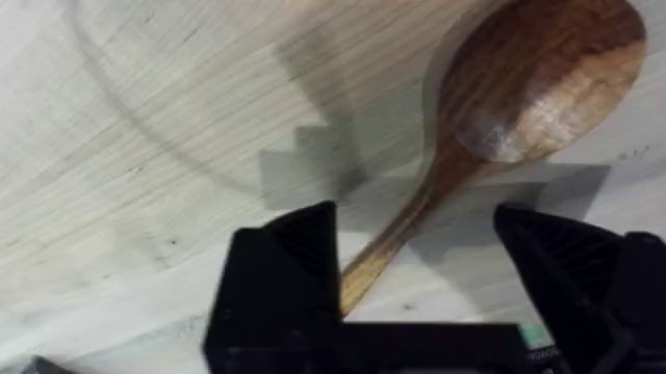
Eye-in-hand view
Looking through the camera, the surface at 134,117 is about 7.3 inches away.
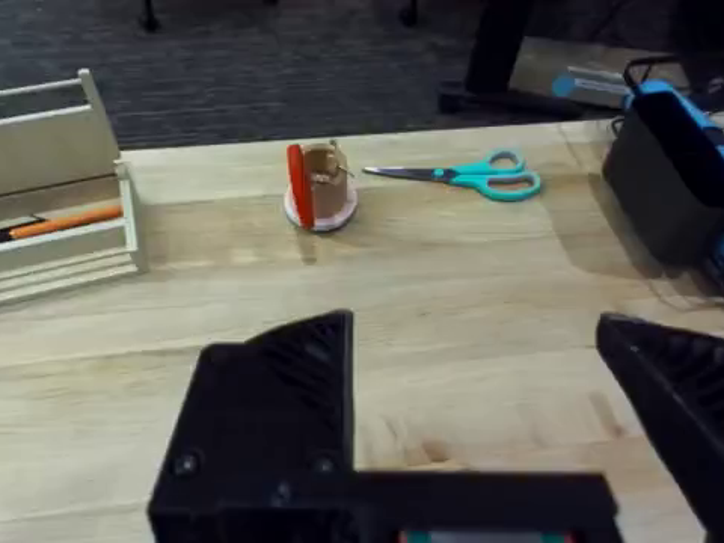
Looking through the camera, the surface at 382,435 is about 19.2 inches away.
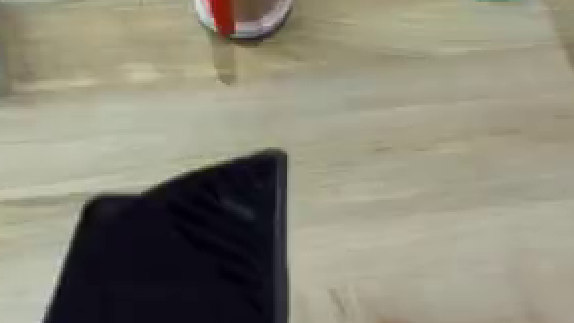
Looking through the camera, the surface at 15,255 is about 20.0 inches away.
